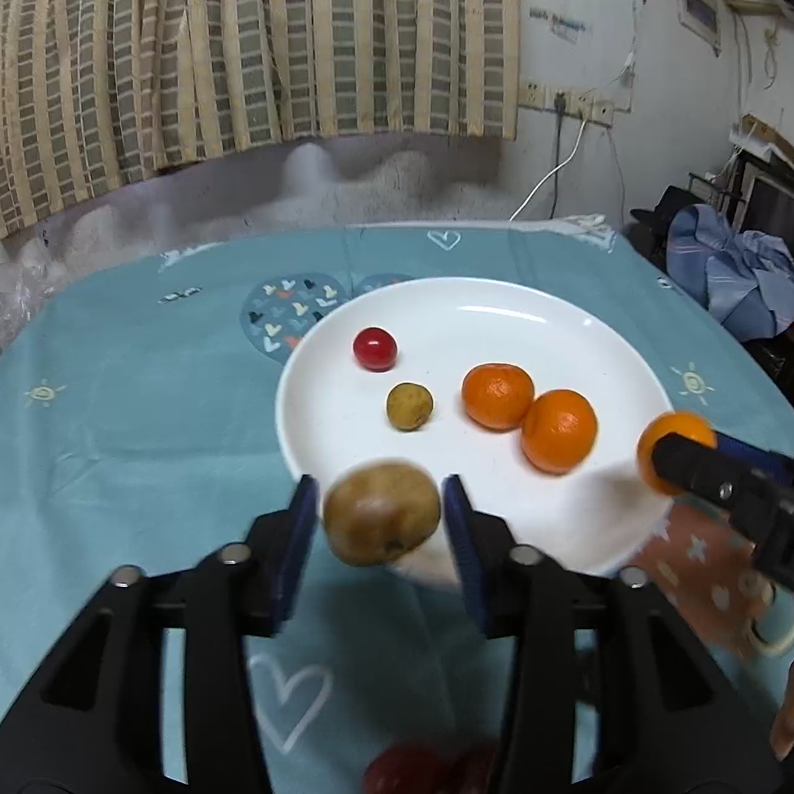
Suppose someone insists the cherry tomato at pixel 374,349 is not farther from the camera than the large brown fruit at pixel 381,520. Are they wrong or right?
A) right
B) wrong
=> B) wrong
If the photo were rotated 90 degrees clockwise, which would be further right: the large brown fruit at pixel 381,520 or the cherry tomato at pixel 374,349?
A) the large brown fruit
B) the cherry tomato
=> B) the cherry tomato
